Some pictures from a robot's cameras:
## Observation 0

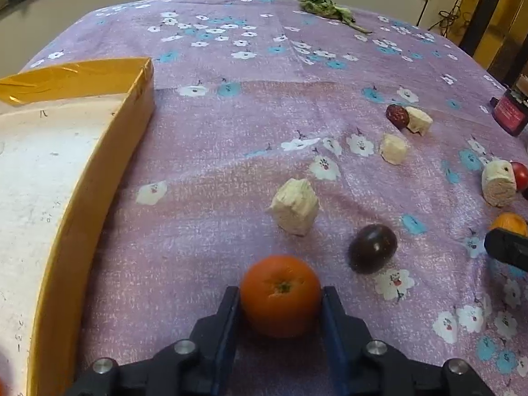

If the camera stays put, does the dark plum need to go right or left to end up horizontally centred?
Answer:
left
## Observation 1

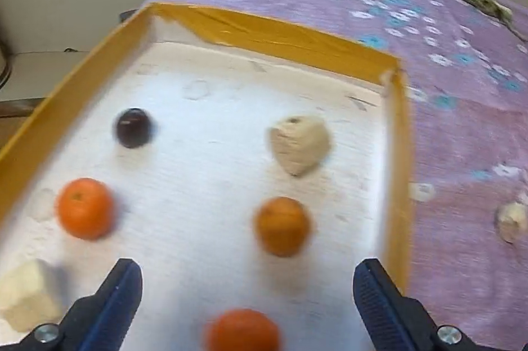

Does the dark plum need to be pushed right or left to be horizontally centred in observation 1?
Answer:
right
